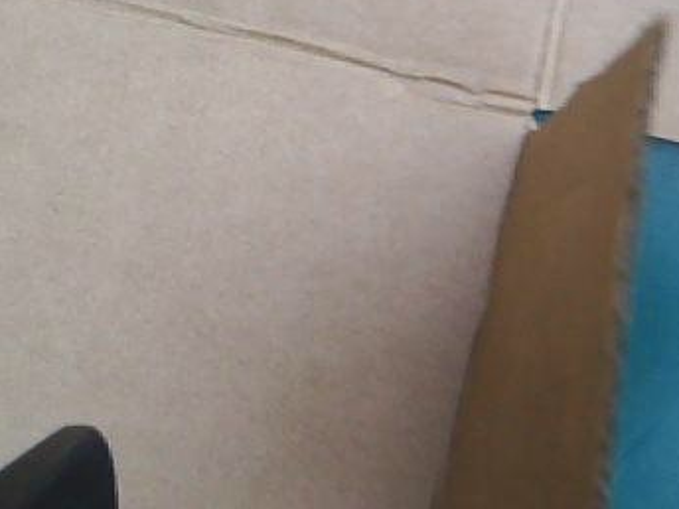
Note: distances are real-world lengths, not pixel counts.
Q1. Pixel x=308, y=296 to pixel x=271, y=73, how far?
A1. Roughly 5 centimetres.

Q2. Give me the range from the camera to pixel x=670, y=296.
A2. I'd say 19 centimetres.

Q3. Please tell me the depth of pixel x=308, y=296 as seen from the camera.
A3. Close to 20 centimetres.

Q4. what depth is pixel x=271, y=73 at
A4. About 20 centimetres from the camera.

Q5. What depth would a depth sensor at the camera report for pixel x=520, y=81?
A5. 19 centimetres, roughly.

